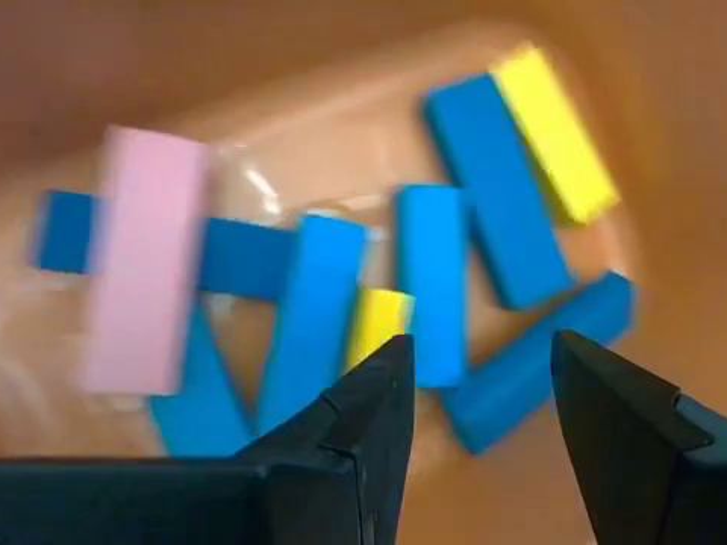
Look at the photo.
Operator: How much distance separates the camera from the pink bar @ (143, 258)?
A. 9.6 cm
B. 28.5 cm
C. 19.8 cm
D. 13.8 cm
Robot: D. 13.8 cm
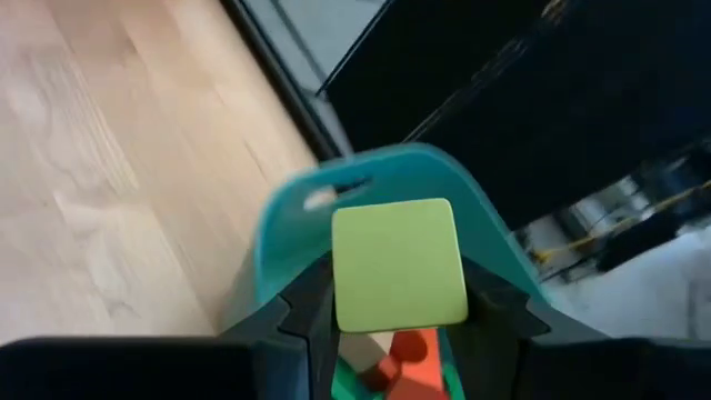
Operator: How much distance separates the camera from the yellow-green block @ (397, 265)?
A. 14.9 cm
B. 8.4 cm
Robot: B. 8.4 cm
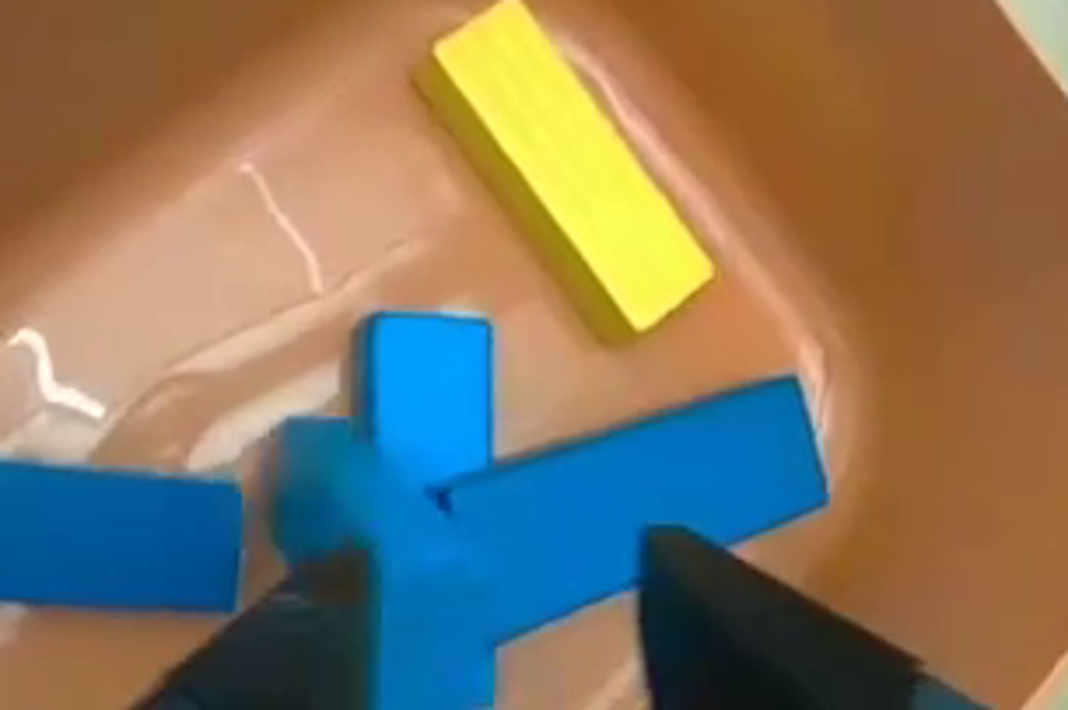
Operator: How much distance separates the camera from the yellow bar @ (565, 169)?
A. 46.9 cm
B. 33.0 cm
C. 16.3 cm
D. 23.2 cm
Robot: D. 23.2 cm
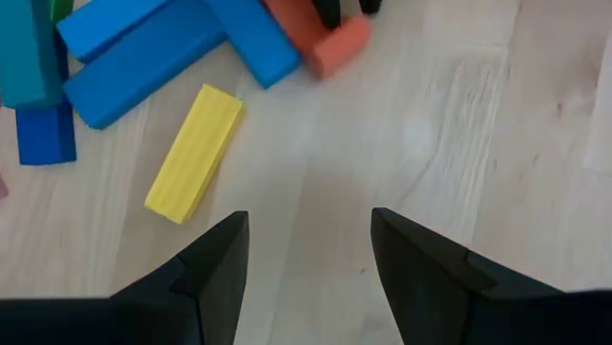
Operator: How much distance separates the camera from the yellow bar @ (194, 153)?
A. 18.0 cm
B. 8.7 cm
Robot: A. 18.0 cm
